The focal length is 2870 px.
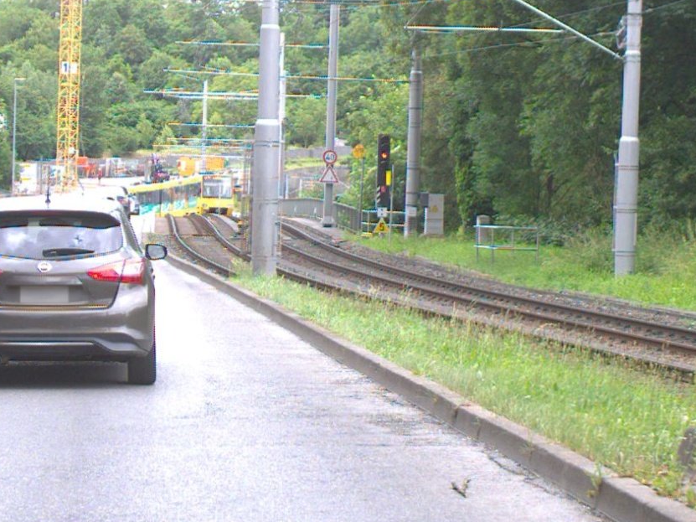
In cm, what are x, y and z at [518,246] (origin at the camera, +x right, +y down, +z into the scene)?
(454, -39, 7729)

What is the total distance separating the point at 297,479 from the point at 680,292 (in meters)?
39.7

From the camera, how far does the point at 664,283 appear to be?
56.8 m

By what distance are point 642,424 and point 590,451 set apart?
2206 millimetres

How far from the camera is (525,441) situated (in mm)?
17652

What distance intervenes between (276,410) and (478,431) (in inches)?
105

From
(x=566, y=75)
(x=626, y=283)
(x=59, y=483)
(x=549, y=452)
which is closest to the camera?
(x=59, y=483)

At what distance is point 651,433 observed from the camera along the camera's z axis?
1753 cm

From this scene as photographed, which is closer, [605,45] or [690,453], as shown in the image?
[690,453]

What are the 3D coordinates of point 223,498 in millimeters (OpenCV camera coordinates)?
(-658, 1252, 15190)

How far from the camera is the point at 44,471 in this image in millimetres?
16425

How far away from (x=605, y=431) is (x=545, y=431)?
43 centimetres

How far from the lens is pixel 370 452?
18.0m

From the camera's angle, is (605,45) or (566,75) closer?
(605,45)

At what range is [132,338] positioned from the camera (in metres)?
21.9

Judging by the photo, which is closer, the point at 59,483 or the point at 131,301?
the point at 59,483

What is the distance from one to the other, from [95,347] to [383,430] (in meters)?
3.04

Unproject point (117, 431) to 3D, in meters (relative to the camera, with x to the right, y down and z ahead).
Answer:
(-1.55, 1.14, 19.26)

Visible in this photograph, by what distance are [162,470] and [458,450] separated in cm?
245

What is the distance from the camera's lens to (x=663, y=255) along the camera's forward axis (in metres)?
61.1

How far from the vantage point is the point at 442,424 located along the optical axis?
20.3m

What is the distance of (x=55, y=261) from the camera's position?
21950mm

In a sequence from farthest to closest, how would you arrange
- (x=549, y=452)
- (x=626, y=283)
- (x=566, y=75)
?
(x=566, y=75) > (x=626, y=283) > (x=549, y=452)
